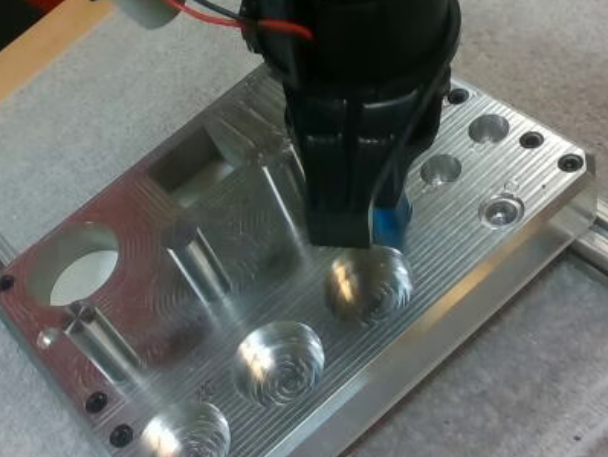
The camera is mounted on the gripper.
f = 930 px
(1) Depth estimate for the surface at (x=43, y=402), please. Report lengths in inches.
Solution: about 19.1 inches
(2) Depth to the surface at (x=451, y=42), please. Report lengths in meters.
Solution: about 0.316 meters
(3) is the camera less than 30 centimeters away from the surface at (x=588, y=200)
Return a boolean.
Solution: false
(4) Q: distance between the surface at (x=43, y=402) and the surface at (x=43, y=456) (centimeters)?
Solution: about 3.1 centimeters
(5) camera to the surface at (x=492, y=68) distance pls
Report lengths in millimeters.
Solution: about 540 millimeters
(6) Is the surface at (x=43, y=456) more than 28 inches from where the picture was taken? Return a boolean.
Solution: false
